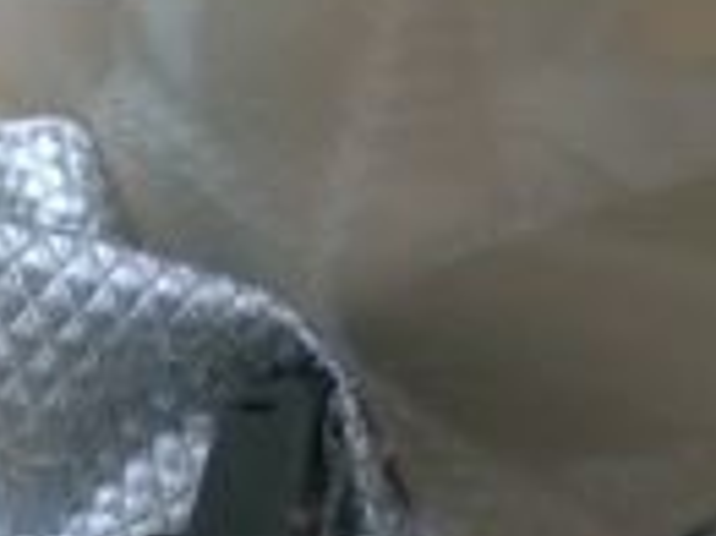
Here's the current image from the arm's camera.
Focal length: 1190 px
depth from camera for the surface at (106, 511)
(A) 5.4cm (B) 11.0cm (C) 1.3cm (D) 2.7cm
(B)
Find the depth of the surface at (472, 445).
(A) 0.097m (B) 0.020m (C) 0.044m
(A)
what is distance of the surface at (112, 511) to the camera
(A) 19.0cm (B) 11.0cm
(B)
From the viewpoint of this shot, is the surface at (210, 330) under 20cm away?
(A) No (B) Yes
(B)
